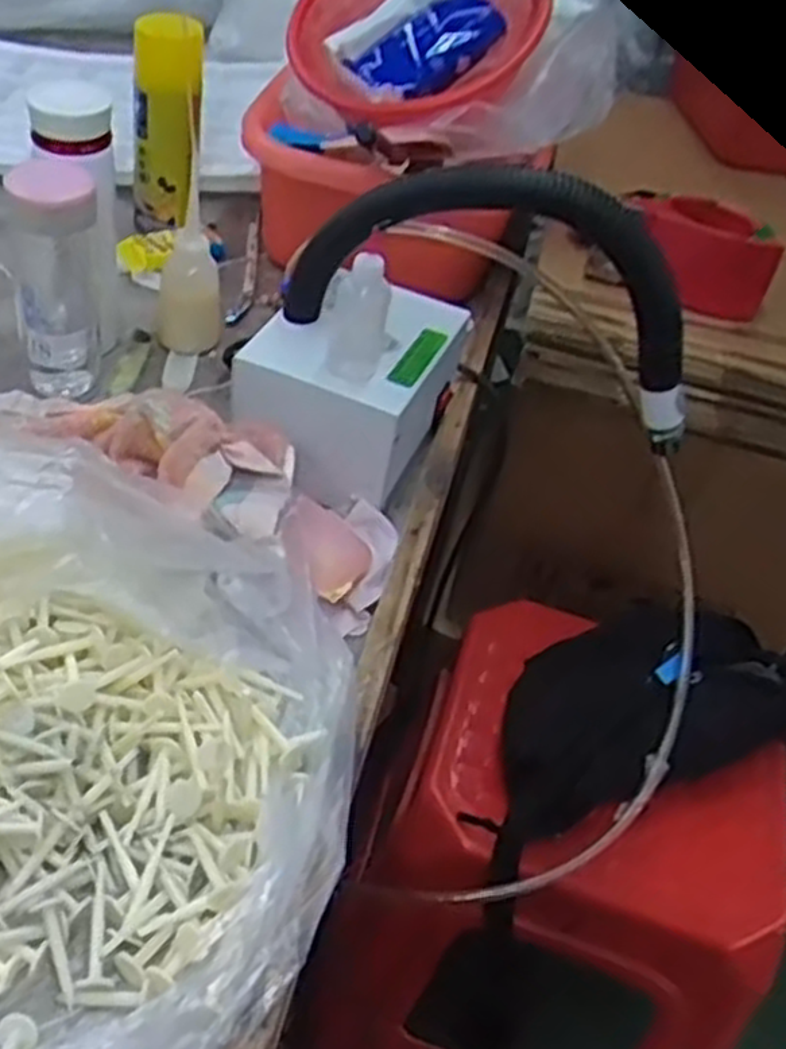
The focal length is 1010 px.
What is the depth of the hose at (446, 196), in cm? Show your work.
Edges: (299, 255), (682, 327)
True size ~ 26.2 cm
Size in the image = sqrt((682 - 299)**2 + (327 - 255)**2) = 390 px
Distance from the camera = focal length * true size / size in the image = 1010 * 26.2 / 390 = 67.9 cm
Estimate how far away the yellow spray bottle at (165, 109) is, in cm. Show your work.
Edges: (169, 12), (169, 228)
True size ~ 20.6 cm
Size in the image = 228 - 12 = 216 px
Distance from the camera = focal length * true size / size in the image = 1010 * 20.6 / 216 = 96.3 cm
